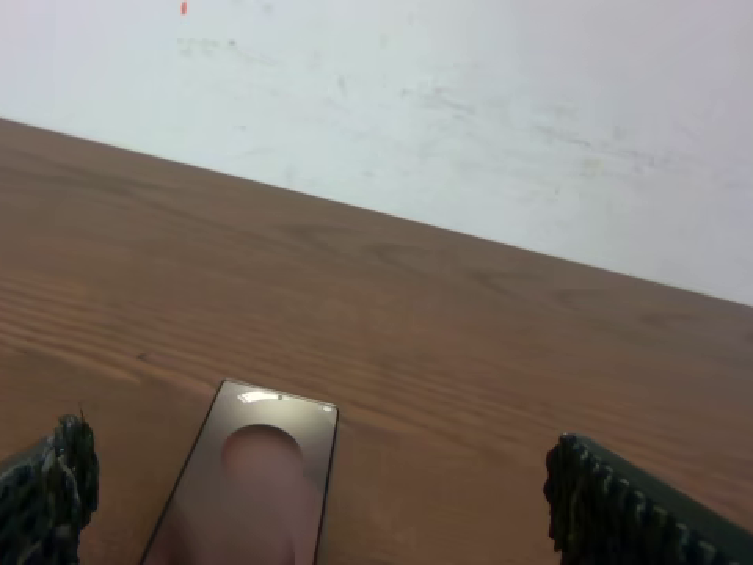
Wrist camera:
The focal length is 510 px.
What distance lies between the phone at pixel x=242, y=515 and the tips of the gripper (cm)? Roughly is fine. Answer in JSON.
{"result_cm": 18}
